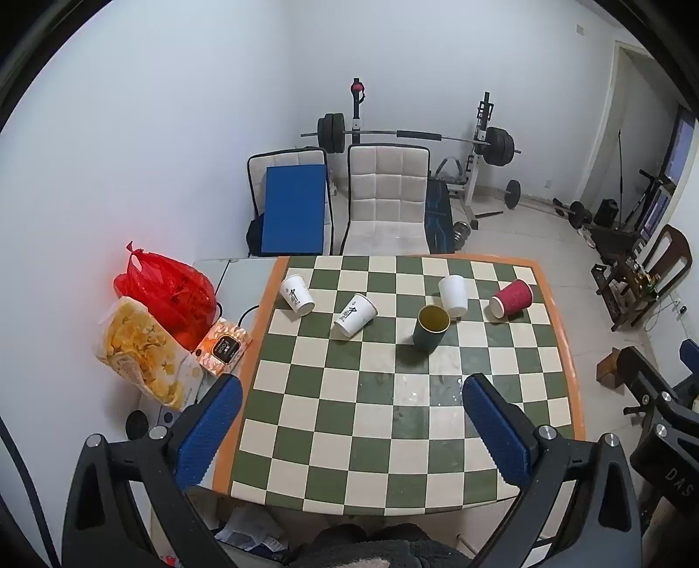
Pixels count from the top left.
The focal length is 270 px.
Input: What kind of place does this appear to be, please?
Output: An indoor room
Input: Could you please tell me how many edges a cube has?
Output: A cube has twelve edges.
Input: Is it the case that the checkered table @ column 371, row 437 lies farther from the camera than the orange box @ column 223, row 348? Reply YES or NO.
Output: NO.
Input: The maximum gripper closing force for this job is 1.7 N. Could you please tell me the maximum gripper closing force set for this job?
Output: 1.7 N
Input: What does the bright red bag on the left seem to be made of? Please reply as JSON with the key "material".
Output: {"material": "plastic"}
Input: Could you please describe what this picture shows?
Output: A room seen from above a green and white checkered surface holding several cups, with two gripper arms in front and chairs and weightlifting equipment behind.
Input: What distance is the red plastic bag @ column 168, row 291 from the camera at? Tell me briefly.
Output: Around 0.504 m.
